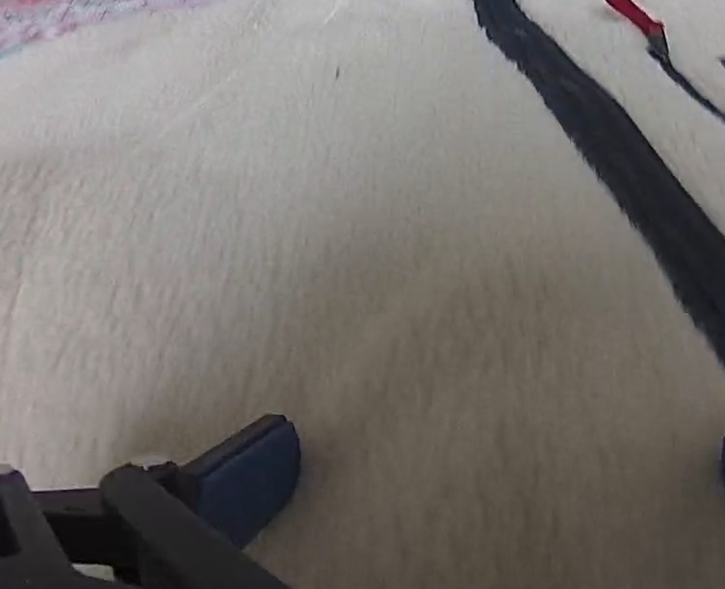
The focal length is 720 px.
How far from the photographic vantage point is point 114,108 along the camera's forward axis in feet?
0.89

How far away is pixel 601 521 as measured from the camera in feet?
0.41

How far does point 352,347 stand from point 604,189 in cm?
10.5

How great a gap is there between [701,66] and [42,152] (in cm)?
28.3

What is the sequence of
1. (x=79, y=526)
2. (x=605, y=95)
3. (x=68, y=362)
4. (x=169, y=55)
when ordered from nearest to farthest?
(x=79, y=526), (x=68, y=362), (x=605, y=95), (x=169, y=55)

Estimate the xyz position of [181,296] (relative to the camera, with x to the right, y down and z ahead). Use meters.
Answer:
(-0.048, 0.001, 0.184)

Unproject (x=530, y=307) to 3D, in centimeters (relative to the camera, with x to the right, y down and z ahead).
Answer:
(4.2, 0.3, 17.5)

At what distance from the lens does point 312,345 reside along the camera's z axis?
0.556 feet

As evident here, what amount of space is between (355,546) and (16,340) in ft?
0.35

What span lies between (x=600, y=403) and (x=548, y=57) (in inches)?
8.01

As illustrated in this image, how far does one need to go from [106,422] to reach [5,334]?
0.05 m

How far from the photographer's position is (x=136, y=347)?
171 millimetres

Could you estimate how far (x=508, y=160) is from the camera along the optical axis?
23.3cm

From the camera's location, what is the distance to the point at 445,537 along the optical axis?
12.7 centimetres

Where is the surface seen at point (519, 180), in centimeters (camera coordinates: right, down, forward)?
(5.0, -3.7, 22.4)

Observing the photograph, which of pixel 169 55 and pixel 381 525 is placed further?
pixel 169 55

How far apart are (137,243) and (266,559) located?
11.1 centimetres

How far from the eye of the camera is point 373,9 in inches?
13.55

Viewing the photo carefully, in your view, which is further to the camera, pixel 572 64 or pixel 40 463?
pixel 572 64

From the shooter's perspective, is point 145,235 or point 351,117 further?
point 351,117

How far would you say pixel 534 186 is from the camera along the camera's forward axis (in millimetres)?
220

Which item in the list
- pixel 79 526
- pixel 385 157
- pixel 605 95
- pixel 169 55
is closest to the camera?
pixel 79 526

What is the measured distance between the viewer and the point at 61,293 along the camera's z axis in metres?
0.19
